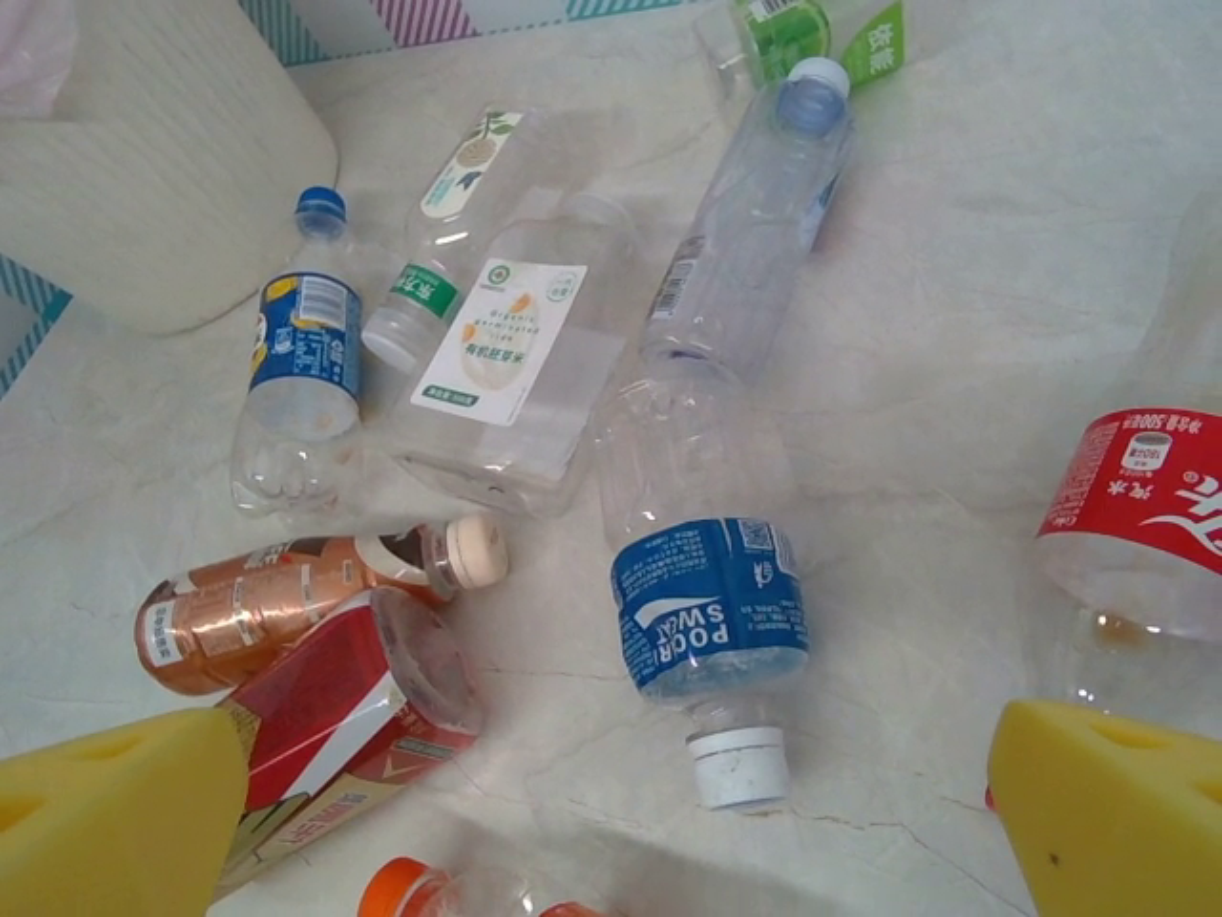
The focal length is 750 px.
**Is the width of the blue-labelled bottle at pixel [294, 453] above 8 cm? Write 1 for yes and 0 for no.**
0

**What's the 3D distance the blue-labelled bottle at pixel [294, 453] to the orange cap at pixel [405, 887]?**
20.2 cm

**What's the distance from my viewpoint to the blue-labelled bottle at pixel [294, 453]?**
36.5 cm

